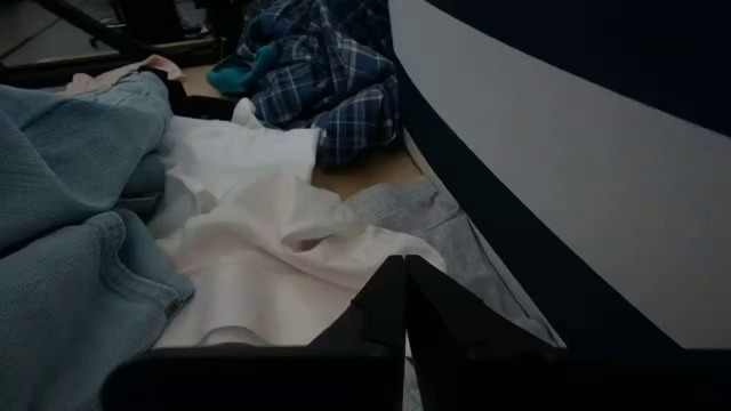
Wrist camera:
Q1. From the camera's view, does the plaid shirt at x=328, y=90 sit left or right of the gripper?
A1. left

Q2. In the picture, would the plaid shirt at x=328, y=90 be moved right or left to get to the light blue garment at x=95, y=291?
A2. left

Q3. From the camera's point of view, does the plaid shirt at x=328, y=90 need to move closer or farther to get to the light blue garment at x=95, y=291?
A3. closer

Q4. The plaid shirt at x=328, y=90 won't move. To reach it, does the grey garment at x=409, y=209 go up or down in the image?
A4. up

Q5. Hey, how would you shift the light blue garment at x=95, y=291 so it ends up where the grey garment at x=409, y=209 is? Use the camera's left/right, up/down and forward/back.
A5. 17.7 centimeters right; 4.2 centimeters up; 10.1 centimeters forward

